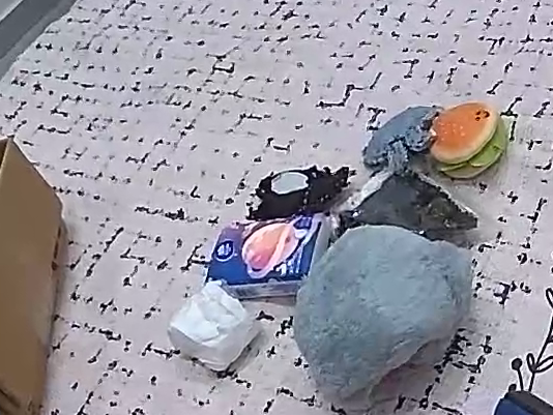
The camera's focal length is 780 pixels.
Viewed in portrait after an anticlockwise quarter-turn, does the small blue-grey plush located at 398,135 lie toward the top or bottom?
top
Which side of the burger plush located at 470,140 needs a block so the white soft wad can't slide sideways into it, right or left, from the camera's view?
left
If the blue fluffy plush located at 380,308 and the burger plush located at 470,140 traded places in a tray, with the blue fluffy plush located at 380,308 moving to where the burger plush located at 470,140 is, which way in the image would the blue fluffy plush located at 380,308 move, right or left?
right
Leave the rightmost of the two items and take the other. Which one gets taken, the dark packet located at 411,205 or the white soft wad?
the white soft wad
Pushing it away from the image centre, which direction does the small blue-grey plush located at 398,135 go: left or right?
right
